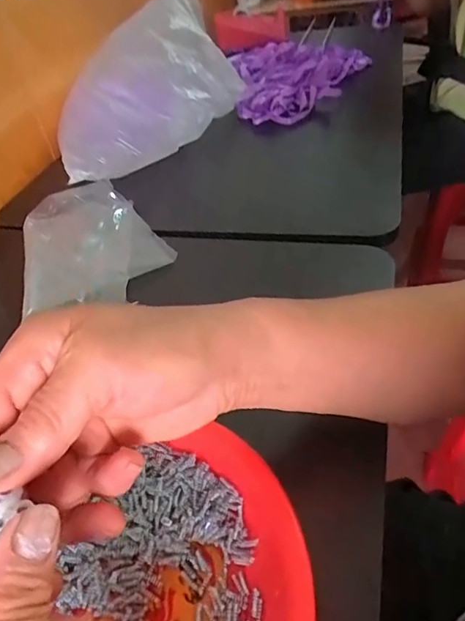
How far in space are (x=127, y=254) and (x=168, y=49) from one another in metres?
0.318

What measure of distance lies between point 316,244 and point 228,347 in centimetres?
27.7

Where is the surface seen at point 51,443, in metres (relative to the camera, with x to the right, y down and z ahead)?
(-0.068, 0.050, 0.184)

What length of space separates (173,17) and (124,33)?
7.8 cm

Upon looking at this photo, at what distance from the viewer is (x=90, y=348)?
18.8 centimetres

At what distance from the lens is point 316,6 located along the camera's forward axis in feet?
4.228

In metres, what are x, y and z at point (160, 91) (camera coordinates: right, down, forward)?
(-0.095, -0.290, 0.627)

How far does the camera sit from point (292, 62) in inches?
31.51

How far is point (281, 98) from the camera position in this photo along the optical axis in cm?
70.2

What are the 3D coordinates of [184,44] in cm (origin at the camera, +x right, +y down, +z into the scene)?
(-6.8, -37.2, 66.1)

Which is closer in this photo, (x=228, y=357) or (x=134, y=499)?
(x=228, y=357)

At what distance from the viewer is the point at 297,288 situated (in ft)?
1.689

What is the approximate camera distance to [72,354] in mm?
190

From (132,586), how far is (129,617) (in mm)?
14

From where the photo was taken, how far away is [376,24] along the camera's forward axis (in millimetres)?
943

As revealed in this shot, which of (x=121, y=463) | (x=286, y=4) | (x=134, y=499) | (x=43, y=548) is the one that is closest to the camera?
(x=43, y=548)

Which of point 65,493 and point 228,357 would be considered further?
point 228,357

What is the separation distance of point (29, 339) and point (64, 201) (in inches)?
16.68

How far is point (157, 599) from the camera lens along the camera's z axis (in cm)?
26.2

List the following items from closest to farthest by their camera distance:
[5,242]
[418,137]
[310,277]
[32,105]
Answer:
[310,277] → [5,242] → [32,105] → [418,137]

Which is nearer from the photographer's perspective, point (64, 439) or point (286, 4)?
point (64, 439)

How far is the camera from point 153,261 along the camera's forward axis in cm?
48.6

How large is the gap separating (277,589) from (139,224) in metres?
0.386
